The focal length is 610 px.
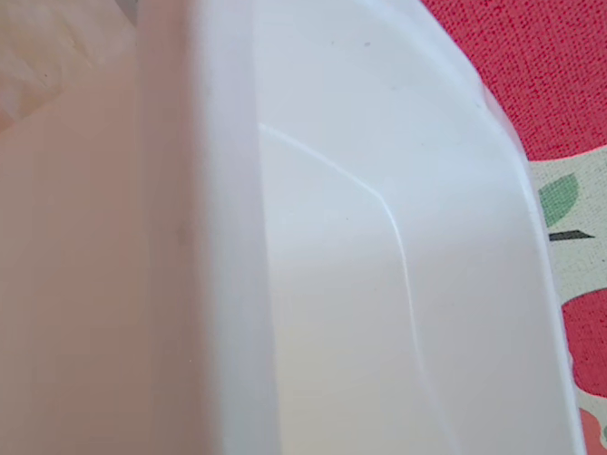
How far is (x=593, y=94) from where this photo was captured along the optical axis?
0.44 m

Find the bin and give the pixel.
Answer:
(4, 440)

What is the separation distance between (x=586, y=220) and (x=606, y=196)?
2.7 cm

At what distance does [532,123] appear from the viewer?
18.10 inches

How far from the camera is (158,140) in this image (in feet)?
0.27

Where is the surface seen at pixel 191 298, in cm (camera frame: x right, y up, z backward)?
(-1.5, -0.9, -8.0)

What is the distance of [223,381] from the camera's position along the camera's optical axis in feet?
0.26

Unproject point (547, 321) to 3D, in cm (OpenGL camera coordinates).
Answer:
(8.8, -3.4, -28.2)

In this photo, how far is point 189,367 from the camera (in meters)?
0.08

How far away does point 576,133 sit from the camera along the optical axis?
18.25 inches

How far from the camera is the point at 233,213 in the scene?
8.4 cm

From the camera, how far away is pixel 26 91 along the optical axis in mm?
267
